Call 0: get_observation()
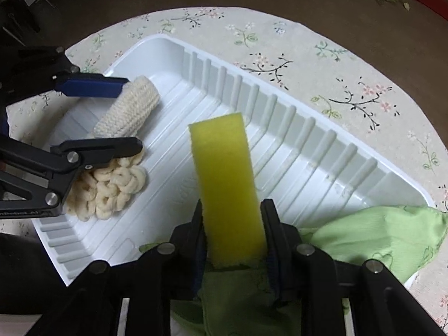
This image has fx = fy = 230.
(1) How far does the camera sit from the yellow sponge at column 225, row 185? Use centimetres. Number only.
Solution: 9.4
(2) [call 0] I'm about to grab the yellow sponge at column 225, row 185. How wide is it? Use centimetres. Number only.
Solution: 2.3
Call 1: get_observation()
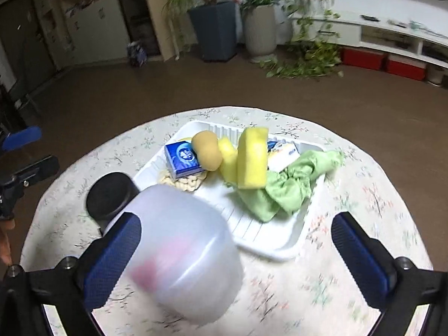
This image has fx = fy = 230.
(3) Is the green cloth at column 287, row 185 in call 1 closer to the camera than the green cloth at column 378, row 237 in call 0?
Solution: No
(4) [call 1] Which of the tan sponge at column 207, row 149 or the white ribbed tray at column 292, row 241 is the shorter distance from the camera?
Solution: white ribbed tray
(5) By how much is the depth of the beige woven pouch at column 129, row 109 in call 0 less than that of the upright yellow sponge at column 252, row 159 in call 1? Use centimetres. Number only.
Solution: 10.0
